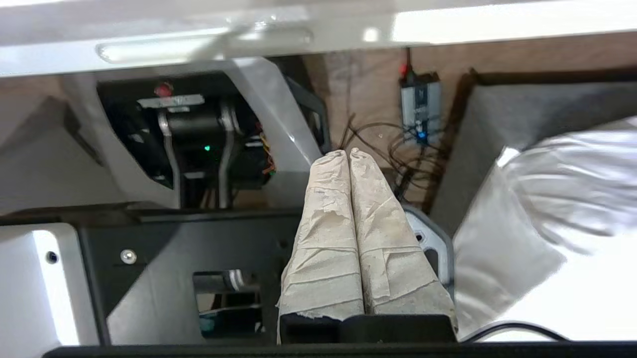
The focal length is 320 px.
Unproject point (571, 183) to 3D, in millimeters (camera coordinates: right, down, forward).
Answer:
(408, 5, 516)

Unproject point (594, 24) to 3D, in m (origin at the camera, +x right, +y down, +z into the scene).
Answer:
(0.124, -0.071, 0.143)

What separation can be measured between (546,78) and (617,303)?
0.560 metres

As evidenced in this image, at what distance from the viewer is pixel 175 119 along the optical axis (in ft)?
2.135

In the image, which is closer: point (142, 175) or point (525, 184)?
point (525, 184)

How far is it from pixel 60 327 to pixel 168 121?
1.545 ft

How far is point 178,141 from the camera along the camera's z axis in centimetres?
70.8

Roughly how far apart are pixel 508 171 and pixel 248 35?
0.573m

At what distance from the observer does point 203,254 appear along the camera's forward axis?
255 mm

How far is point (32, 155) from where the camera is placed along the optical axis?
2.692 ft

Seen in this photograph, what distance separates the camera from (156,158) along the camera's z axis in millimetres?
744

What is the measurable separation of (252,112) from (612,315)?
28.81 inches

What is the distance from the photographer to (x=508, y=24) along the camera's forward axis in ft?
0.488

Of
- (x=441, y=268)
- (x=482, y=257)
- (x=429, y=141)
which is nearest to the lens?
(x=441, y=268)

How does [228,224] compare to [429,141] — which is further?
[429,141]

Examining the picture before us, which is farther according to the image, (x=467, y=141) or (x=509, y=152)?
(x=467, y=141)

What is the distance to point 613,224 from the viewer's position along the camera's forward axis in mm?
466

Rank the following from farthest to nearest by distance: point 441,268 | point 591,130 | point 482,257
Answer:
1. point 482,257
2. point 591,130
3. point 441,268

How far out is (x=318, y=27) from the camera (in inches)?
6.14

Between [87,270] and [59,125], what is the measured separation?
864mm

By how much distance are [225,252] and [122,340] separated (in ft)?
0.443

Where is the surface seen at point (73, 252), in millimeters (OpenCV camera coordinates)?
(-207, 60, 262)

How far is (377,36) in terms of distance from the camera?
0.516 ft
